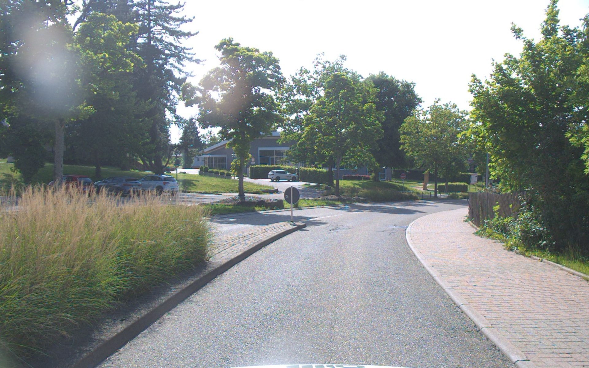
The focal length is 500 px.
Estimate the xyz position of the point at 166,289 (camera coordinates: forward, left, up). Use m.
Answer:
(6.30, 1.69, -1.31)

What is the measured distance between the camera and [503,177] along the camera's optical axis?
43.3 feet

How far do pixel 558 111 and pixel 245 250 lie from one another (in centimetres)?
703

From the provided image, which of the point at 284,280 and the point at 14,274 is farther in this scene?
the point at 284,280

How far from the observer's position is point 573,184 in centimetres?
984

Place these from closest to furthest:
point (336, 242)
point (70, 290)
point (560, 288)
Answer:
point (70, 290), point (560, 288), point (336, 242)

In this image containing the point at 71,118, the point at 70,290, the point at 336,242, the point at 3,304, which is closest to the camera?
the point at 3,304

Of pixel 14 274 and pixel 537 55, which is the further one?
pixel 537 55

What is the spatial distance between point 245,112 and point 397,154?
1923 inches

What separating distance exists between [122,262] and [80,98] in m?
11.6

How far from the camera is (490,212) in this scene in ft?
50.8

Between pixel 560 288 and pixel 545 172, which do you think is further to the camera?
pixel 545 172

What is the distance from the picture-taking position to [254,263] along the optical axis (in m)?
9.35

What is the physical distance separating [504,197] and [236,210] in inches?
564

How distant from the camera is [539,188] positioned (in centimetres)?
1018

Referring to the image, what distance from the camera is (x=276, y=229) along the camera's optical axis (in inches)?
585

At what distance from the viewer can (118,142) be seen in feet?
147

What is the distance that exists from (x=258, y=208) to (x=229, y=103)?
590 centimetres

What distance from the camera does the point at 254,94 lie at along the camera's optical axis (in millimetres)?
27407

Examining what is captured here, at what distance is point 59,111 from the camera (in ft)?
47.2

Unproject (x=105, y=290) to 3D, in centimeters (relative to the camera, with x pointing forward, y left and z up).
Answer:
(459, 179, -97)

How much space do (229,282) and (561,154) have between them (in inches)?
273

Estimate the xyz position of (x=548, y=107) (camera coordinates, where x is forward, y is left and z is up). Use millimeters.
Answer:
(10587, -5339, 1493)
